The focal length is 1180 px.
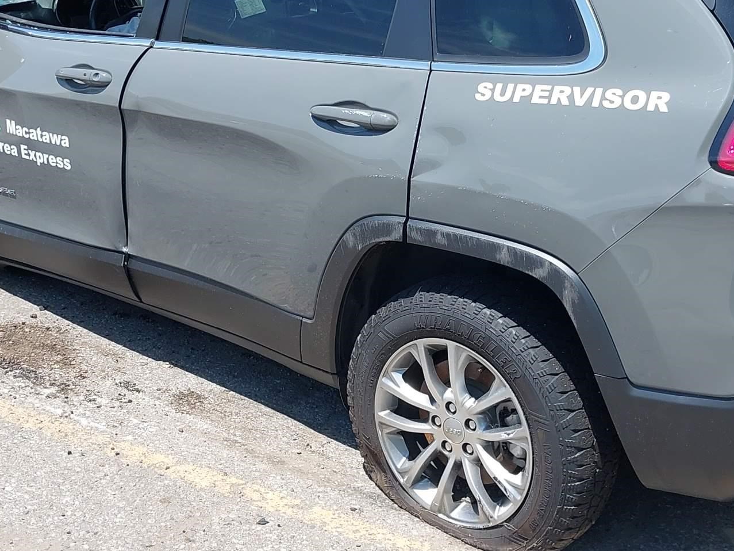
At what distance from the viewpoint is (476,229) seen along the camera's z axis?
10.4ft

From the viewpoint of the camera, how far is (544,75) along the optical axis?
3.07m

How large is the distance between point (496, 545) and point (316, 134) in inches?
51.1

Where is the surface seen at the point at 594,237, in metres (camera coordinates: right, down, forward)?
(0.58, -0.09, 2.96)

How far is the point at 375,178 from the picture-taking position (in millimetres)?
3340

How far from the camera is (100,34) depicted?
416 cm

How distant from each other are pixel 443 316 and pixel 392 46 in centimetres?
79

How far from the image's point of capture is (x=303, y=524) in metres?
3.63

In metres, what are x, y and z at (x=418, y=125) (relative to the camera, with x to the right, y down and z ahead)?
(0.14, -0.42, 3.26)

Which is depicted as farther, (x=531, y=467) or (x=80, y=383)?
(x=80, y=383)

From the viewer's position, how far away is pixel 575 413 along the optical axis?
3.13 metres

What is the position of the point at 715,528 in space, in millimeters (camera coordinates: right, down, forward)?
(1093, 792, 3701)

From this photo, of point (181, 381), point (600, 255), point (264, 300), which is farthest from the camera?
point (181, 381)

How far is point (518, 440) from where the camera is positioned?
3.30 metres

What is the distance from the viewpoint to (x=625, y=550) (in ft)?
11.7

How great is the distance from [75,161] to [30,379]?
835mm

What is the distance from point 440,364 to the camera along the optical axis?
347 cm

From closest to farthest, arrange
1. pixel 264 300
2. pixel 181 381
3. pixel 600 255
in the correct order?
pixel 600 255, pixel 264 300, pixel 181 381

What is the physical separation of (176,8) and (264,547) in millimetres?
1752

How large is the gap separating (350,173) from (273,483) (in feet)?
3.54

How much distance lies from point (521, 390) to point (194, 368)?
1766 mm

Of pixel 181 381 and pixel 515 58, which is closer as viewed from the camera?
pixel 515 58

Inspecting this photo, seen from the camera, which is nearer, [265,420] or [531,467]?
[531,467]
